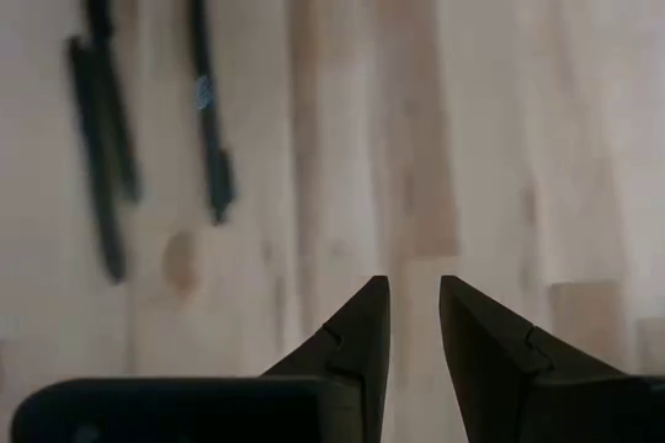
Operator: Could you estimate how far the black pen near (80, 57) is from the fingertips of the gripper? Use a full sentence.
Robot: Measured from the fingertips, the black pen near (80, 57) is 0.259 m away.
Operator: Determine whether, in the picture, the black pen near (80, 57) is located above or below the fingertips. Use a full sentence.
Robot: The black pen near (80, 57) appears above the fingertips in the picture.
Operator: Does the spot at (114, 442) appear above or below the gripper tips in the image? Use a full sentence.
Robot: The spot at (114, 442) appears below the gripper tips in the image.
